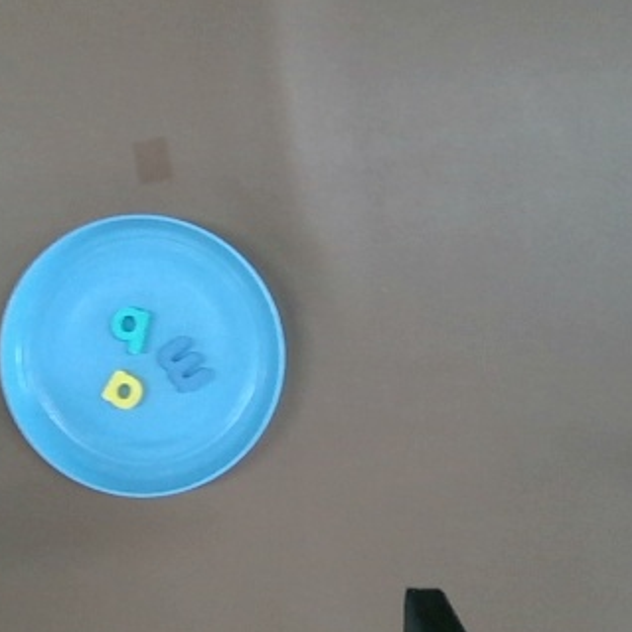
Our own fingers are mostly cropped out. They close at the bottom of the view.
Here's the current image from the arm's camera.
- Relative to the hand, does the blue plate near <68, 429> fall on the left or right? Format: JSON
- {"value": "left"}
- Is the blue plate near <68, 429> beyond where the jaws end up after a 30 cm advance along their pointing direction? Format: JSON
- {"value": true}
